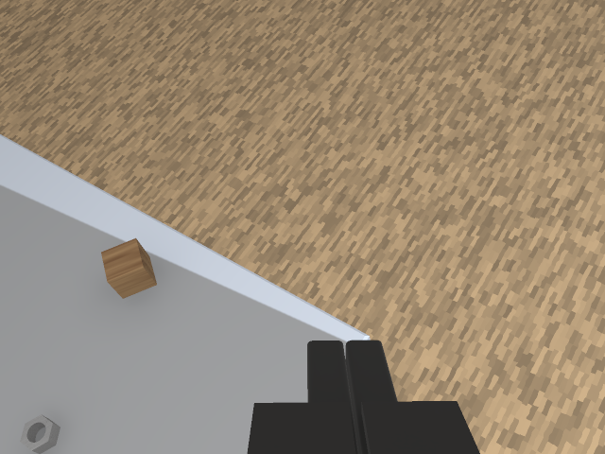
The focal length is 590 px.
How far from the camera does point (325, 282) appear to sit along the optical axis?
1224mm

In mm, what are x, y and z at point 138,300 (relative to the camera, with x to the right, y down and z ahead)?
(-118, 53, 427)

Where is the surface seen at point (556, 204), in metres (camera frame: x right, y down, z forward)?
(0.529, -0.046, 1.237)

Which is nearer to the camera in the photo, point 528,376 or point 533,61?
point 528,376

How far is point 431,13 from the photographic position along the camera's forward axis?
1621 mm

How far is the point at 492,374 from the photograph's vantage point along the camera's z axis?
106.9cm

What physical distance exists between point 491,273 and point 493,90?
0.504 meters

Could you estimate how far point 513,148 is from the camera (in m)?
1.331

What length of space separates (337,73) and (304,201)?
413 millimetres

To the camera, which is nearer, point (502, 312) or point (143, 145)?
point (502, 312)

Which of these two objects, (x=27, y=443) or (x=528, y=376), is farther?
(x=528, y=376)

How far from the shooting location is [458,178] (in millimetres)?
1312

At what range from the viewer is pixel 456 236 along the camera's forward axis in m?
1.233

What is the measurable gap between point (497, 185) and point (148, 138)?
867mm

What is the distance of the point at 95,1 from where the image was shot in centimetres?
190.8

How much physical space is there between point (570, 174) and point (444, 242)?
317 millimetres

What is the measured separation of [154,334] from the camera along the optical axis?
1.346 ft
